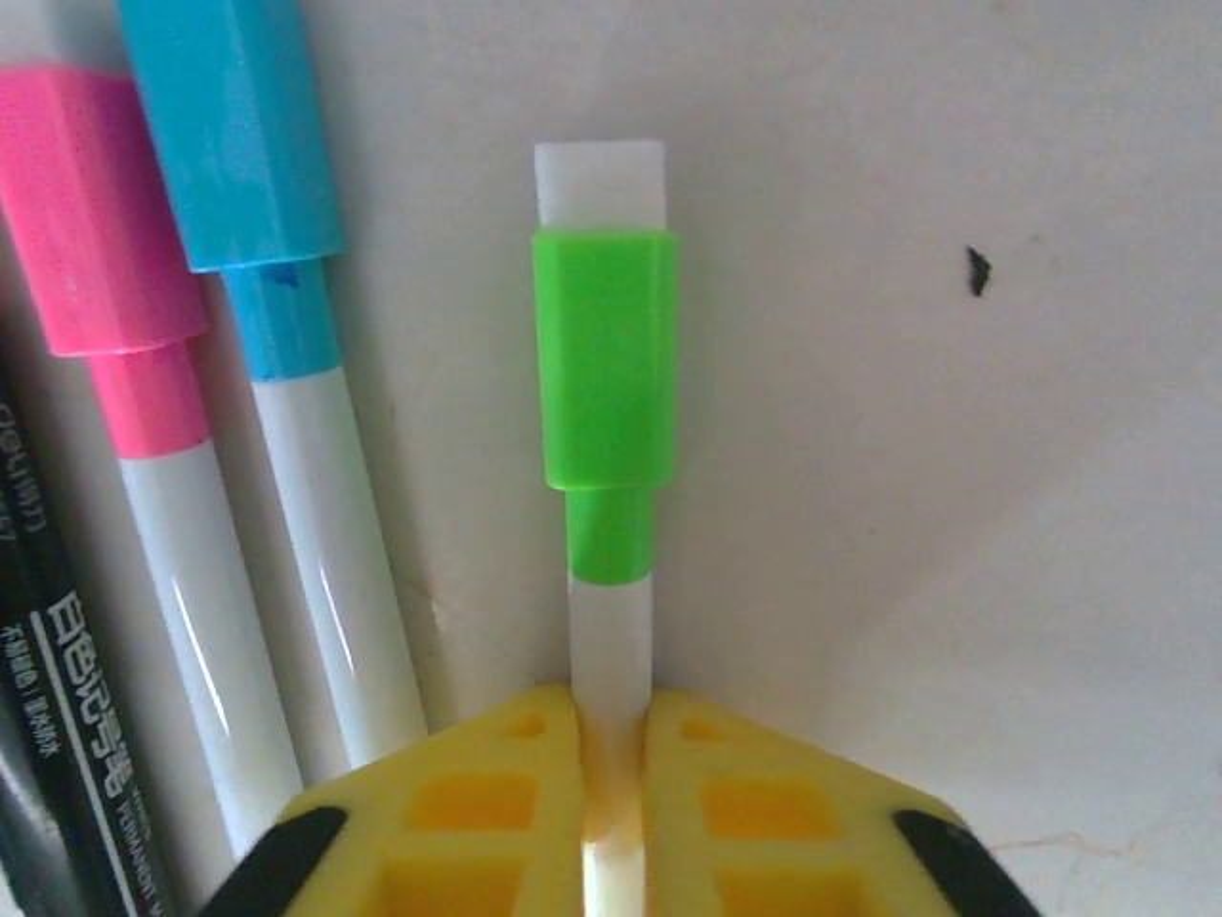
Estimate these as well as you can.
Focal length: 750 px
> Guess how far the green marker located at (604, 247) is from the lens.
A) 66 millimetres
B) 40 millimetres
A
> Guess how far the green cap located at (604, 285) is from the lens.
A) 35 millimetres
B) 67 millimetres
B
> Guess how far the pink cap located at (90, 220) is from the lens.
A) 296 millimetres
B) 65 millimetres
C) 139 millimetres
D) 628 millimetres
B
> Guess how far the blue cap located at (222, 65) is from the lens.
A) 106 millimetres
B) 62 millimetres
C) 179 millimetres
B
